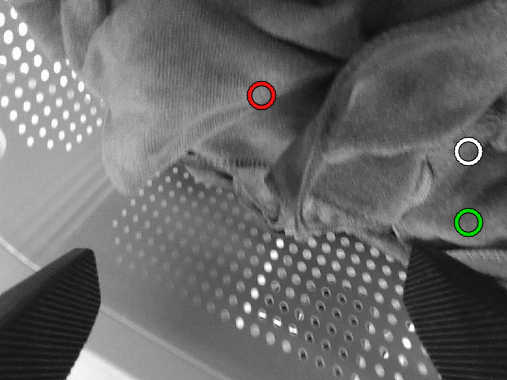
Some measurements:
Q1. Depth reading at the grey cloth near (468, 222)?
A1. 201 mm

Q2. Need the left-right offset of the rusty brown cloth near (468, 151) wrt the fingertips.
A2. Right by 101 mm

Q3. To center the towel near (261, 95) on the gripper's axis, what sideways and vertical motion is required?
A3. Right by 5 mm; up by 46 mm

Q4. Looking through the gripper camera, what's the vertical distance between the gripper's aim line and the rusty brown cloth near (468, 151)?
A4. Up by 17 mm

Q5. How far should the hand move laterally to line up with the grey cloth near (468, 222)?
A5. Right by 111 mm

